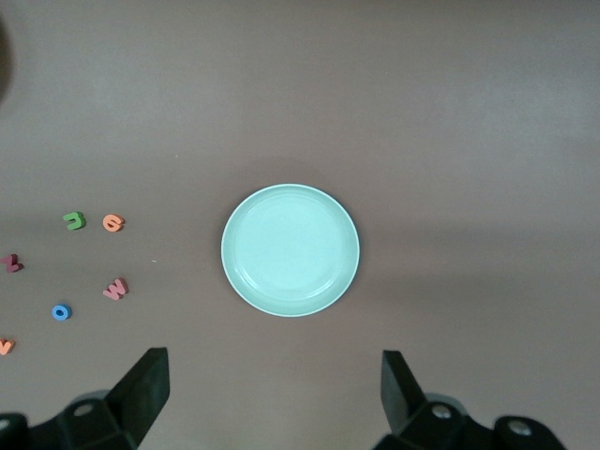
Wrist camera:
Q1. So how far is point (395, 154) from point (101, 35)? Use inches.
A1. 17.1 in

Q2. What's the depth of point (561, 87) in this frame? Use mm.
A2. 496 mm

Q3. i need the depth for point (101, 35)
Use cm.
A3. 48.6 cm

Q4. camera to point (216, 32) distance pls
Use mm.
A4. 484 mm

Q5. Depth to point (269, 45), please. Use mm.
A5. 487 mm

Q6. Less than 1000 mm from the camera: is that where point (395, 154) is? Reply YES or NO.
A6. YES

